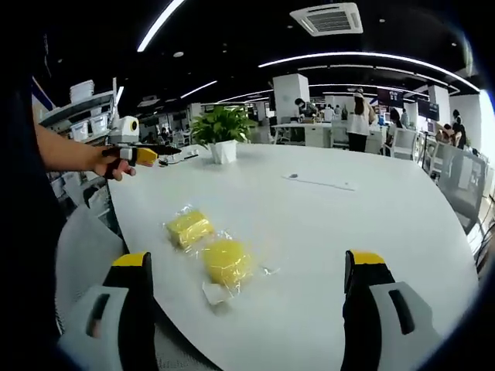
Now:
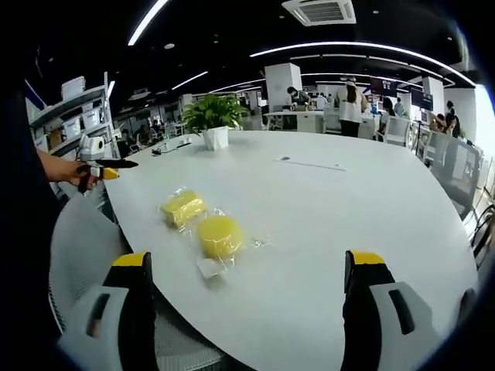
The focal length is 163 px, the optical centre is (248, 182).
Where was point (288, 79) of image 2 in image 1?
[296, 90]
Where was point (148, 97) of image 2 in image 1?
[156, 105]
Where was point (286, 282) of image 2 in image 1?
[292, 310]
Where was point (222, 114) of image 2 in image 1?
[230, 127]
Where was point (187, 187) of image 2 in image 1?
[193, 205]
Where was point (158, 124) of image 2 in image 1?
[166, 131]
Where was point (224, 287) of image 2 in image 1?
[230, 312]
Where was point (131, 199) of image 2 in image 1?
[136, 212]
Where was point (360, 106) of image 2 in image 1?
[367, 118]
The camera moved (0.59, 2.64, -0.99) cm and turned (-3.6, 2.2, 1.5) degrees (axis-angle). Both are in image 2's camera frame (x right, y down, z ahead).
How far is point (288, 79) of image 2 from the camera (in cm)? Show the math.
Same point in image 1: (296, 90)
Lens distortion: too large to triangulate
Depth by eye ≈ 489.2 cm
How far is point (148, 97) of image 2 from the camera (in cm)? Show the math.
Same point in image 1: (156, 105)
Lens distortion: too large to triangulate
Depth by eye ≈ 496.7 cm
